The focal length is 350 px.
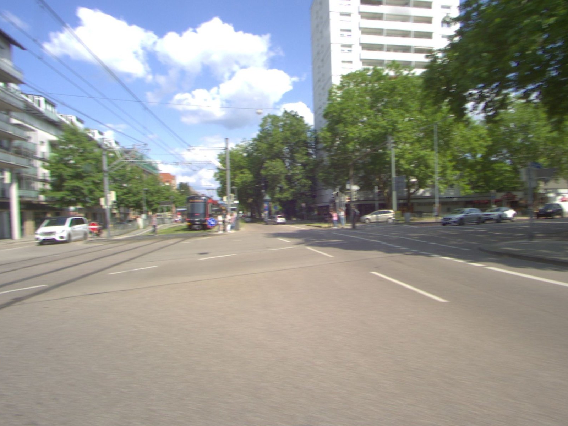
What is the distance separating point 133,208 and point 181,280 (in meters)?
78.3

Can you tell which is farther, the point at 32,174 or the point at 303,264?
the point at 32,174

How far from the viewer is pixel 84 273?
9.78 m

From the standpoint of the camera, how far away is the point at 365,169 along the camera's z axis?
54.8m

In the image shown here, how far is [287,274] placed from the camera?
856cm

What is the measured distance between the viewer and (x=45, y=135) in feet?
163

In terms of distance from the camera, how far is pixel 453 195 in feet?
220

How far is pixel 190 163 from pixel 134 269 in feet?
70.6

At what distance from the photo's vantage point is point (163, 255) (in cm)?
1373

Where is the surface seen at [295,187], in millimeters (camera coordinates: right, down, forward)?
(2520, -5216, 75448)

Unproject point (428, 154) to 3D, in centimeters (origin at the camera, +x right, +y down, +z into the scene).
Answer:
(1664, -651, 3937)

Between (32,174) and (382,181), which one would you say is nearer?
(32,174)

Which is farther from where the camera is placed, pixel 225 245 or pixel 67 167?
pixel 67 167

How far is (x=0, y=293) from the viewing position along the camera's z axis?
7.38 m

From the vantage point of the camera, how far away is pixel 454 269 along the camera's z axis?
343 inches

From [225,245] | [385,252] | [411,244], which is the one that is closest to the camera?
[385,252]

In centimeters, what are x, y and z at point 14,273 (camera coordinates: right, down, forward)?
(-747, 163, 1011)

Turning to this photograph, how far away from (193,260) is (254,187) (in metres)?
63.2

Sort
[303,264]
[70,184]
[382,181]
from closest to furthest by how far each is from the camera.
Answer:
[303,264]
[70,184]
[382,181]

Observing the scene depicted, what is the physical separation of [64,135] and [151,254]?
1631 inches

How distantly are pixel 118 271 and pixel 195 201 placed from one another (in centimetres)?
2542

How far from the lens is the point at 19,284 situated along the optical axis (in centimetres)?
842

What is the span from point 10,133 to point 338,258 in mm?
37141
